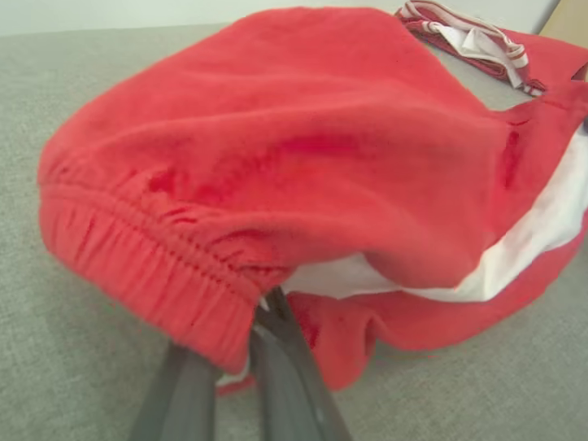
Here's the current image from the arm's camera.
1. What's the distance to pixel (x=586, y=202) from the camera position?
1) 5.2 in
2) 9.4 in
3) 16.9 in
2) 9.4 in
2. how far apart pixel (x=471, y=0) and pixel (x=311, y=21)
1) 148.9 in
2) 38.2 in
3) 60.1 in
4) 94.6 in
2) 38.2 in
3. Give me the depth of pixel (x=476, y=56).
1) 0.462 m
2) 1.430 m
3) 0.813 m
1) 0.462 m
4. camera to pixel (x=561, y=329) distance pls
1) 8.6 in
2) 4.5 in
1) 8.6 in
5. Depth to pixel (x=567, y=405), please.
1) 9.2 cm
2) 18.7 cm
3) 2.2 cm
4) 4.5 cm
2) 18.7 cm
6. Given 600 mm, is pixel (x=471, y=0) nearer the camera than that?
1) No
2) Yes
1) No
